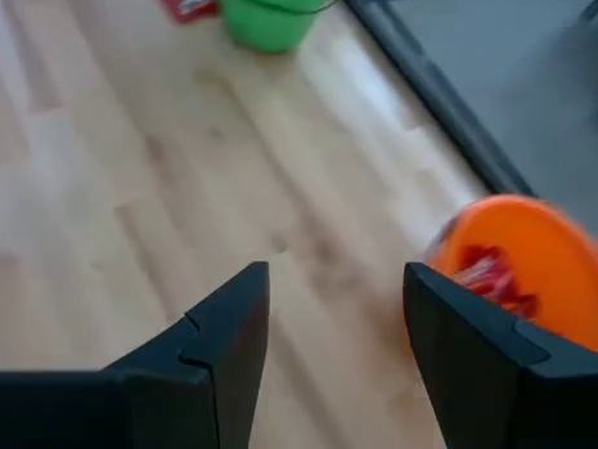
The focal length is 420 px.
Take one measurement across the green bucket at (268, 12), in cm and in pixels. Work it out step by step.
Physical size ≈ 10.7 cm
Edge pixels: (224, 19), (313, 19)
Apparent size = 313 - 224 = 89 px
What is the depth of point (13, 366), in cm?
32.1
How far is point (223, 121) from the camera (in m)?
0.472
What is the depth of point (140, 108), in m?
0.452
